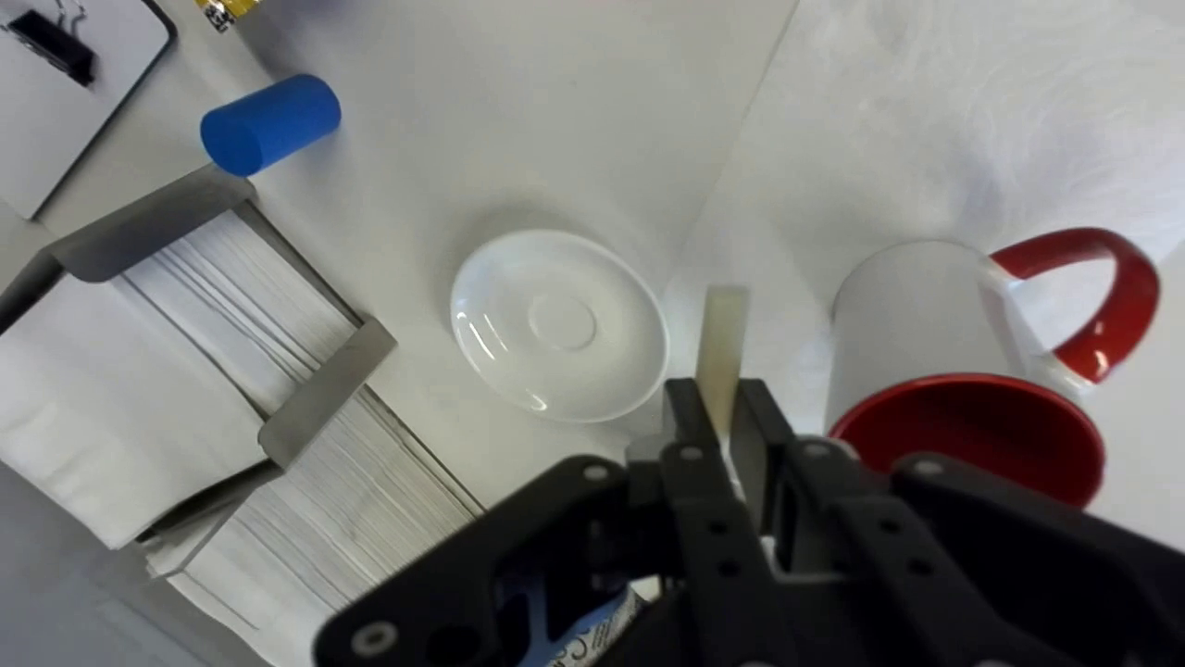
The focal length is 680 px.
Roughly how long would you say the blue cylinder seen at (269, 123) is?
I'd say 6.6 centimeters.
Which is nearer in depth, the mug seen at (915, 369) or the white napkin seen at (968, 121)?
The mug is closest.
